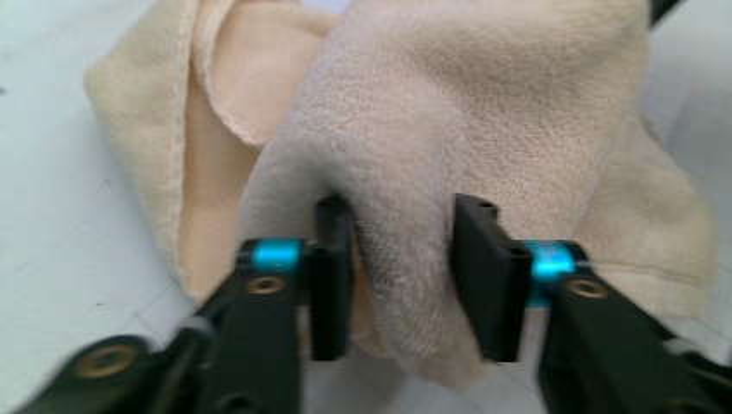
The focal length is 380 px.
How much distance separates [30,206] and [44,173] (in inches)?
0.79

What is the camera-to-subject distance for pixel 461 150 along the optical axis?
0.396 feet

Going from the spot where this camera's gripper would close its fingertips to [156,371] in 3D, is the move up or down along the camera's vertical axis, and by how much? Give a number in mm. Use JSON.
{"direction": "down", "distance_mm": 17}

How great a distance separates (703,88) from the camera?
0.895 ft

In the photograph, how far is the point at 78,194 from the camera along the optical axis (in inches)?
7.32

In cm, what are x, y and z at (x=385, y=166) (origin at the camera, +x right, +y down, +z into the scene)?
(0.5, -1.0, 9.1)

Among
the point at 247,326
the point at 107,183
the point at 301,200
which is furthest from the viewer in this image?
the point at 107,183

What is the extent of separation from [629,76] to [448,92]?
0.08 meters

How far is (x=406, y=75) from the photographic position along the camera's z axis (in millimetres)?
108

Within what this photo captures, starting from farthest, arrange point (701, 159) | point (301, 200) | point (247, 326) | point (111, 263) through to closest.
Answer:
point (701, 159) > point (111, 263) > point (301, 200) > point (247, 326)

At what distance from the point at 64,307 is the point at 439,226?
162mm

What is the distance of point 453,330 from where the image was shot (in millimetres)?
104

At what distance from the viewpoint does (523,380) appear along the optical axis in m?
0.16

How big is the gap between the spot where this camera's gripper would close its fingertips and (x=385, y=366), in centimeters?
7.2

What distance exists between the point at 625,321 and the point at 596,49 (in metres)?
0.10

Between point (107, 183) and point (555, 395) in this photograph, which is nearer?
point (555, 395)

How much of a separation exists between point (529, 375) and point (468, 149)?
0.339 feet

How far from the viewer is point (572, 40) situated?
0.12 metres

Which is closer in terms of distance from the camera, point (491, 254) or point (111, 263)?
point (491, 254)

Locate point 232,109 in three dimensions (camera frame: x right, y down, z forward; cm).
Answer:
(-6.3, -4.6, 17.6)

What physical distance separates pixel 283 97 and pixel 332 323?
0.14 metres

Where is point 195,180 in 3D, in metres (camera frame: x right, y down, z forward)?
(-0.077, -0.012, 0.168)

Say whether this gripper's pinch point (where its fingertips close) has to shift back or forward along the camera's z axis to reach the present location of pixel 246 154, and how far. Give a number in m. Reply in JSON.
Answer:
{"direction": "forward", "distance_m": 0.063}

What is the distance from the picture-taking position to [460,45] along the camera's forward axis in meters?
0.11

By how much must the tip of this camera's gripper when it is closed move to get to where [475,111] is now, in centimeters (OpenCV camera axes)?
(2.6, -3.9, 0.8)

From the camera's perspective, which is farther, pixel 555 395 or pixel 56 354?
pixel 56 354

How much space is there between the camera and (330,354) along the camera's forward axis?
8.0 cm
